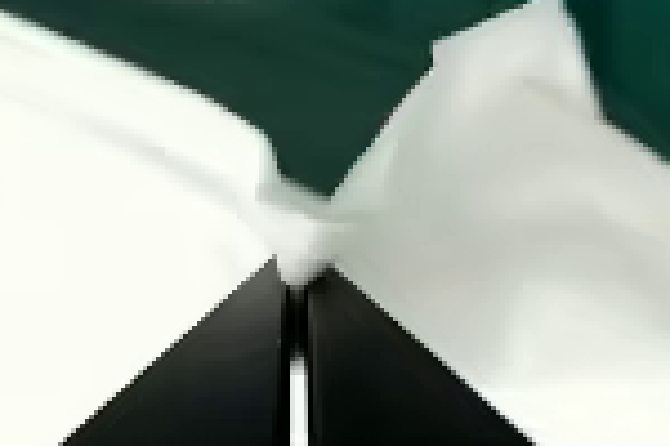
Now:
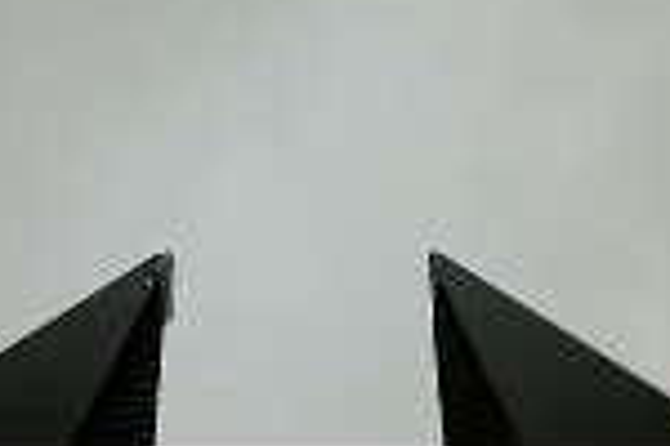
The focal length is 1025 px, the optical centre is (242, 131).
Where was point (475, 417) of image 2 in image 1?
on the gripper
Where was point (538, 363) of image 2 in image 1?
on the gripper
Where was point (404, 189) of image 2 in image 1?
out of view
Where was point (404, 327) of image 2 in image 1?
out of view
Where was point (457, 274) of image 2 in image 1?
on the gripper
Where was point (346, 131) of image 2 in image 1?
out of view
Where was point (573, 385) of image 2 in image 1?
on the gripper
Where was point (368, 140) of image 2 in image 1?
out of view
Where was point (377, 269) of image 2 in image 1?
out of view
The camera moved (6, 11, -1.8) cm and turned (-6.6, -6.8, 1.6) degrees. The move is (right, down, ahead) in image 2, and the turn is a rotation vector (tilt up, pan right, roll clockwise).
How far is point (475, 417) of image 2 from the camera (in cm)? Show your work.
In image 1: it moves with the camera, so can't triangulate
Depth by eye ~ 13.7 cm
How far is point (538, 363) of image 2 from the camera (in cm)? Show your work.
In image 1: it moves with the camera, so can't triangulate
Depth by eye ~ 12.2 cm
